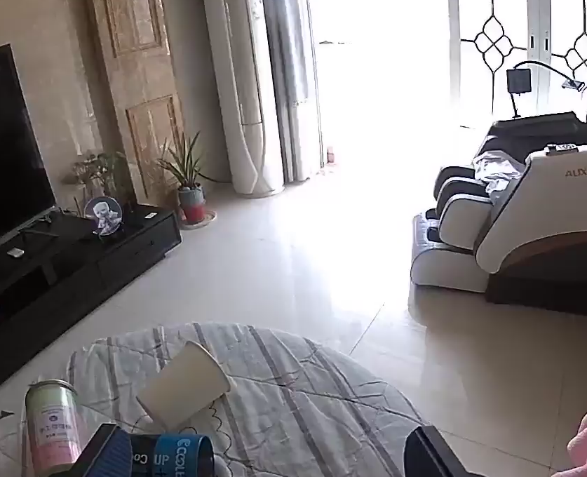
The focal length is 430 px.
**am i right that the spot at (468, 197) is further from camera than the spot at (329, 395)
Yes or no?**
Yes.

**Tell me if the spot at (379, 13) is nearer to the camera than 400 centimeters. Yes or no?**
Yes.

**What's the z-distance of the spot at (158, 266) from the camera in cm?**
214

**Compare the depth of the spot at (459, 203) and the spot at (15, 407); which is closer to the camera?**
spot at (15, 407)

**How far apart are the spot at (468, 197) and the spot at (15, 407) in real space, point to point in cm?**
159

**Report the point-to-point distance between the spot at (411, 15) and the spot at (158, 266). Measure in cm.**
232

